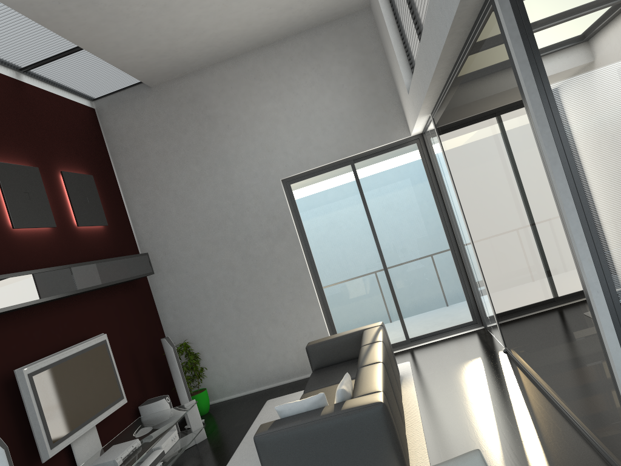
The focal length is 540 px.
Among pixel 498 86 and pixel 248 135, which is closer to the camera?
pixel 498 86

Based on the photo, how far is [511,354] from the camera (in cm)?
553

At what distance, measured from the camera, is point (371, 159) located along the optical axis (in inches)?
288

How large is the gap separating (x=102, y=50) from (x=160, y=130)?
1695 millimetres

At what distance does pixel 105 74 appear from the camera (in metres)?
6.90

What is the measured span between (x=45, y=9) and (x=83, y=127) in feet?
8.16

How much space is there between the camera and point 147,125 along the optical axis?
24.9 ft

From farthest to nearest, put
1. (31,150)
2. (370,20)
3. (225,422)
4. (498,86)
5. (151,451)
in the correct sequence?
(370,20) > (225,422) > (31,150) > (151,451) > (498,86)

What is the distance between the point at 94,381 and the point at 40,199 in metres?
2.00

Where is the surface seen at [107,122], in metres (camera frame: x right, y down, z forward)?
(-2.90, -1.58, 7.66)

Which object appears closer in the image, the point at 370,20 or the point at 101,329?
the point at 101,329

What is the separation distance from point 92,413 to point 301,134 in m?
4.23

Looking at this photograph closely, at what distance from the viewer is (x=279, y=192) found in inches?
290

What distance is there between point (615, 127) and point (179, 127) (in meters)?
6.04

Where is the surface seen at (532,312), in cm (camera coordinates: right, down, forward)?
(164, 59, 398)

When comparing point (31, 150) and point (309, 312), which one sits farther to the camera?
point (309, 312)

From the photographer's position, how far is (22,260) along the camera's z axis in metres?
5.20

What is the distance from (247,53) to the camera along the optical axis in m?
7.37

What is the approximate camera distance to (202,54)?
6971 millimetres

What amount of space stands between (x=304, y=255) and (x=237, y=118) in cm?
210

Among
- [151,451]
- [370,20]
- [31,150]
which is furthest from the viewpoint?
[370,20]

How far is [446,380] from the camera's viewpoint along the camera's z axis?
549 cm

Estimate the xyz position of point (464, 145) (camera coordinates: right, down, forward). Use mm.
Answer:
(1302, -739, 4536)
